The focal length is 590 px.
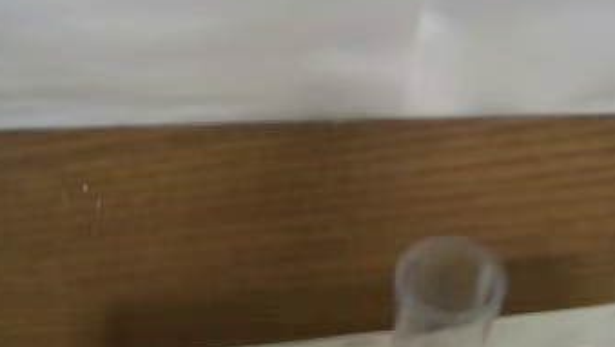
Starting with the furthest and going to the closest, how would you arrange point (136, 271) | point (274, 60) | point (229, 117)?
point (229, 117) → point (274, 60) → point (136, 271)

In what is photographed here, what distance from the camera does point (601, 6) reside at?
0.241 meters

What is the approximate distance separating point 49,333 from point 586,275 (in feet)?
0.704

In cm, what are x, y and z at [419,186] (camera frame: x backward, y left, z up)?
(-26.3, -5.1, -0.6)

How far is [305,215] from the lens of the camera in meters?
0.256

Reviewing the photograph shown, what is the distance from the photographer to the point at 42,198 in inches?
10.57

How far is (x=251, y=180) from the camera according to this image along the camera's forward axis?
26.9cm

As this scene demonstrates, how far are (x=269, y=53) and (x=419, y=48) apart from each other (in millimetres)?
66

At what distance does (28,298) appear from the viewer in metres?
0.237

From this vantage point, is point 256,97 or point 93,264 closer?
point 93,264

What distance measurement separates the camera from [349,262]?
24.0 centimetres

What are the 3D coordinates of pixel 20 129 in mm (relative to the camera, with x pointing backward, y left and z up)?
(-295, 141, 21)

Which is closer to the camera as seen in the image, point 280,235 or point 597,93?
point 280,235

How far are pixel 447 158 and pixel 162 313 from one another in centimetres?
14.3

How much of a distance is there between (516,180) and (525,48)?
58 millimetres

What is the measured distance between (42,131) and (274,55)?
124 mm

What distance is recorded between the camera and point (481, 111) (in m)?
0.286

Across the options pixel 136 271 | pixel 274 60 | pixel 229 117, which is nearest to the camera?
pixel 136 271

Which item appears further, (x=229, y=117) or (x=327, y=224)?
(x=229, y=117)

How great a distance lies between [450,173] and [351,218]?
5.2 centimetres

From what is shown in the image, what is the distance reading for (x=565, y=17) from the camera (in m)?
0.245

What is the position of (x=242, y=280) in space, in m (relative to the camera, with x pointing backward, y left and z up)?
(-0.237, 0.026, -0.044)

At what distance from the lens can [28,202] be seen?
0.267 m
